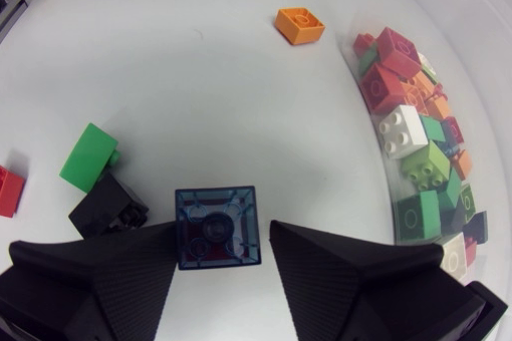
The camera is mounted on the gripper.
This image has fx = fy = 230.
How wide should I open the fingers to get around the translucent blue cube in millimetres? No need to be exact. Answer: 33 millimeters
Measure the straight-line distance from the green brick at (94, 153) to the translucent blue cube at (217, 226). Measure in millimetres. No need to be exact. Answer: 70 millimeters
